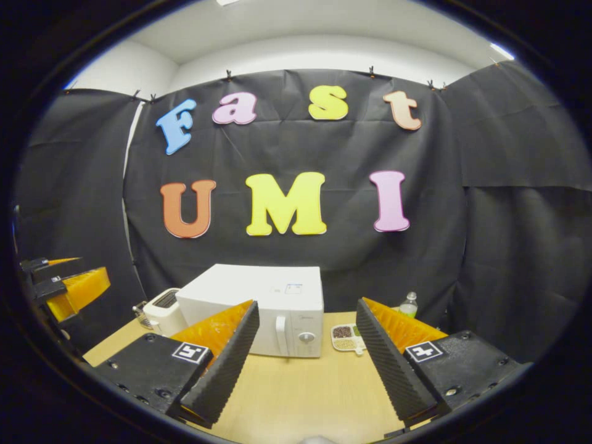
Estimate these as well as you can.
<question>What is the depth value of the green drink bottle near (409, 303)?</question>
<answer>48.4 cm</answer>
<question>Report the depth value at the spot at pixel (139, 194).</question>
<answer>73.8 cm</answer>
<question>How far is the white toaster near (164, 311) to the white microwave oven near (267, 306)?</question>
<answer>35.0 cm</answer>
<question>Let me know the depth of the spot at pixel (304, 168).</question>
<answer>87.0 cm</answer>
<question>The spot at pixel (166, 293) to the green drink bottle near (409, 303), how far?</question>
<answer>84.8 cm</answer>
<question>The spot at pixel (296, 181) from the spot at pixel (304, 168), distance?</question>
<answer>7.9 cm</answer>
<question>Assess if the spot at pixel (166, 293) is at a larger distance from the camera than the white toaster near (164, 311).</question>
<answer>yes</answer>
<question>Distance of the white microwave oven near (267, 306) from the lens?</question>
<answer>43.7 cm</answer>
